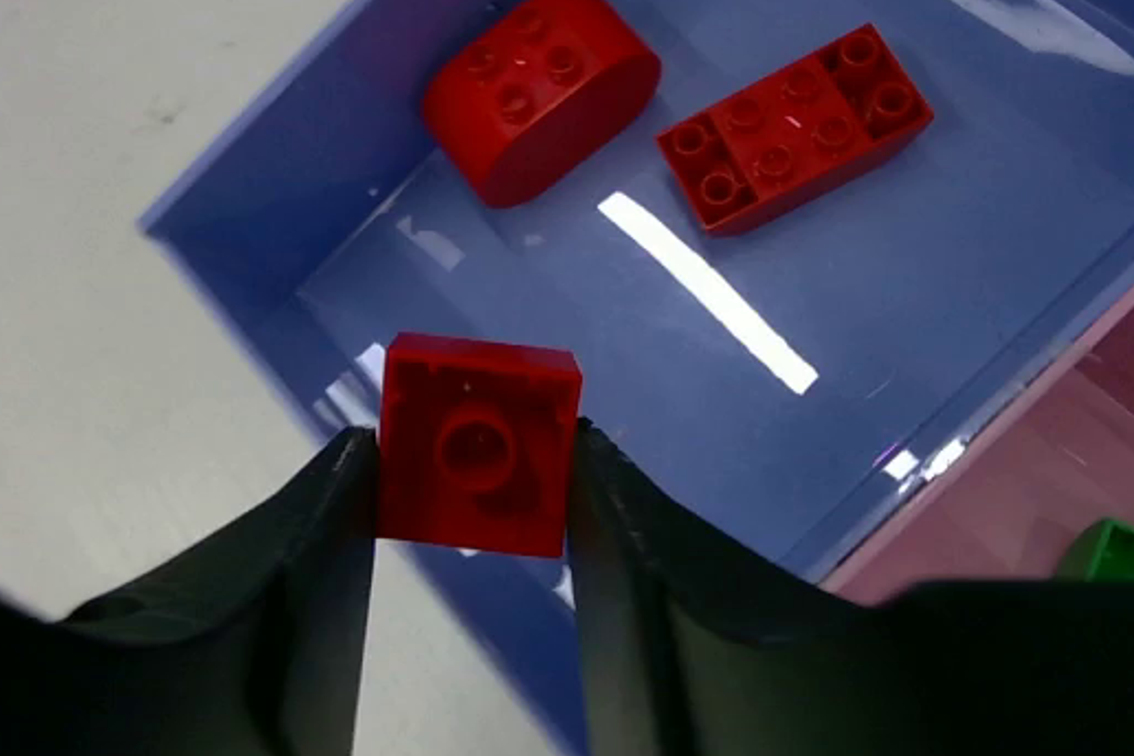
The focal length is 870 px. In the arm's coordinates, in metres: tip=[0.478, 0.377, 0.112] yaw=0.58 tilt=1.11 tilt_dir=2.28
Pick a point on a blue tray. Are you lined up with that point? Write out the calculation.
Blue tray: pixel (796, 370)
Spot straight below the gripper: (469, 445)
Error right in the image ≈ 0.064 m
Error up in the image ≈ 0.029 m
Image right, in the arm's axes = (cos(yaw), sin(yaw)) = (cos(0.58), sin(0.58)) = (0.836, 0.548)
Image up, in the arm's axes = (-sin(yaw), cos(yaw)) = (-0.548, 0.836)
Move = error right · image right + error up · image up = 0.064 · (0.836, 0.548) + 0.029 · (-0.548, 0.836) = (0.038, 0.059) m
Goal = tip + move = (0.478, 0.377) + (0.038, 0.059) = (0.516, 0.436) m
Length of the move = √(0.038² + 0.059²) = 0.070 m
Lined up (within 0.02 m)? 0.070 ≥ 0.02, so no
